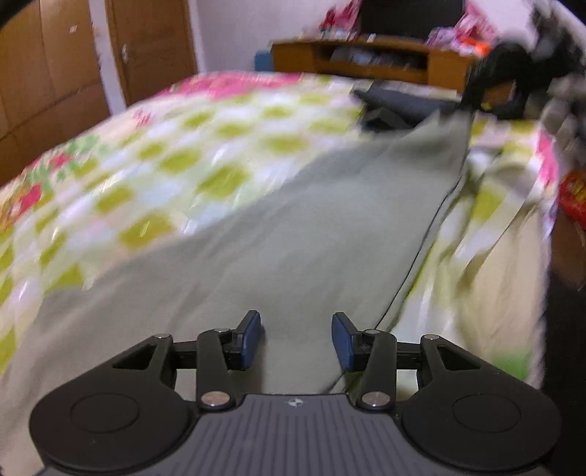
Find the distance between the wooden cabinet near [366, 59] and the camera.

1.078 metres

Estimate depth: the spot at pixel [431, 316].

0.155 metres

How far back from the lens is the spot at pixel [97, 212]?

0.301 metres

